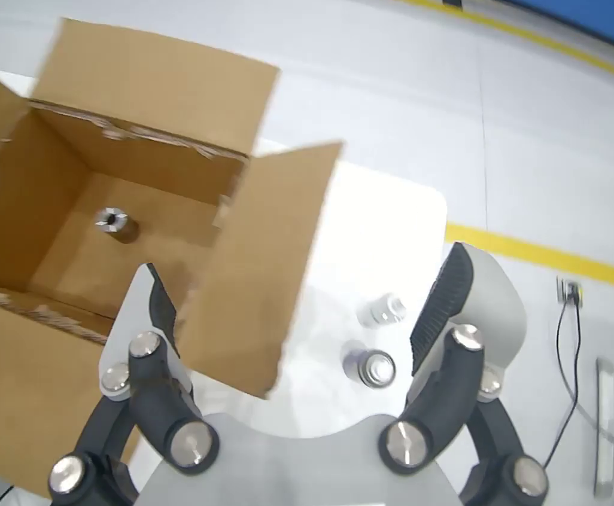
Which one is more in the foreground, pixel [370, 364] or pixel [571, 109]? pixel [370, 364]
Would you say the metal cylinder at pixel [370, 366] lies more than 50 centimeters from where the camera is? No
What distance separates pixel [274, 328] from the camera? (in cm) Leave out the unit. 21.6
